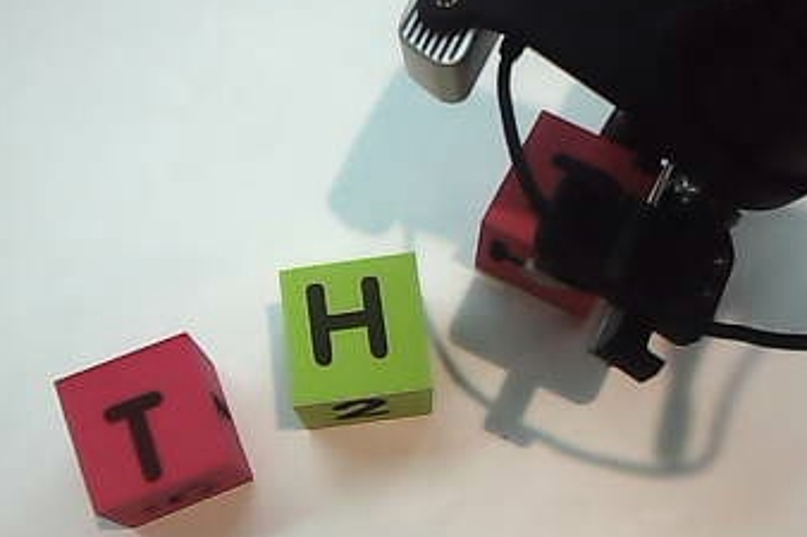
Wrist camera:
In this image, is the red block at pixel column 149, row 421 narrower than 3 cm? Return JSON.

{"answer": false}

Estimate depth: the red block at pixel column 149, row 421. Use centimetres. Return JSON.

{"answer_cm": 38.0}

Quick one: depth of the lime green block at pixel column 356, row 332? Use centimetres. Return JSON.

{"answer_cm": 38.7}

